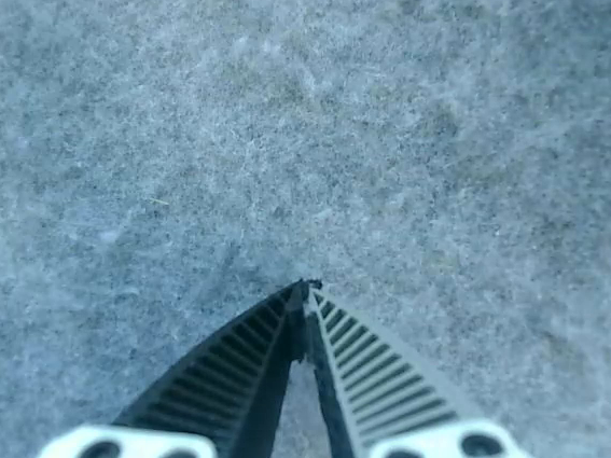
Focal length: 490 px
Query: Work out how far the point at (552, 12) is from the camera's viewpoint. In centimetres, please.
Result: 13.4
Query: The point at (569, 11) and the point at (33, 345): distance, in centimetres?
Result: 17.9
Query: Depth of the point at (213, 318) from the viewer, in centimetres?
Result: 13.8
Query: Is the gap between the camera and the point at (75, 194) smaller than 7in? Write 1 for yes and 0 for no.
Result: 1
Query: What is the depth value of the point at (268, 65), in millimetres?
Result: 143
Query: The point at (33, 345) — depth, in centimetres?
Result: 14.4
